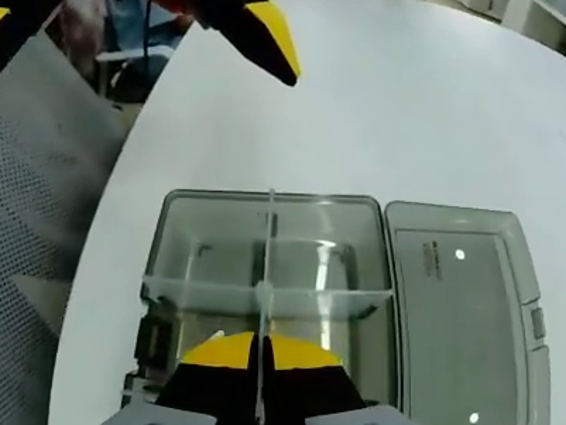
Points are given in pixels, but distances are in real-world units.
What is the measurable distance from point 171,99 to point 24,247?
0.200 metres

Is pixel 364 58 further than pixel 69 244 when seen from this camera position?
Yes

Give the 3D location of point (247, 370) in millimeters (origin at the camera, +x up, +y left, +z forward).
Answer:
(-47, 10, 80)

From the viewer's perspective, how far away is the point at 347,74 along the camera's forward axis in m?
0.303

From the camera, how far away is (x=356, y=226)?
0.538 ft

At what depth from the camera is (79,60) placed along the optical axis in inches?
27.05

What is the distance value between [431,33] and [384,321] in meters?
0.500

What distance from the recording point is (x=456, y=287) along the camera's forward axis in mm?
148

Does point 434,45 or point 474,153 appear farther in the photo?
point 434,45

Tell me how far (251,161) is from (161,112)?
11.6 centimetres

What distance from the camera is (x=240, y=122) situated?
25.3 centimetres

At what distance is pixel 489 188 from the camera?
219 mm

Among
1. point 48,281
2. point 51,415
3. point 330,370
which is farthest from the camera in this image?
point 48,281

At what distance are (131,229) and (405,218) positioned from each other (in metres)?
0.180

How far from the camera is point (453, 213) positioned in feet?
0.542

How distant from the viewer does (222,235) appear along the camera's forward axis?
0.183 meters

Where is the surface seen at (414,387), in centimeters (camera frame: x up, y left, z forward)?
(-8.5, -6.5, 11.8)

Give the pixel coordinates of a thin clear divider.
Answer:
(266, 257)
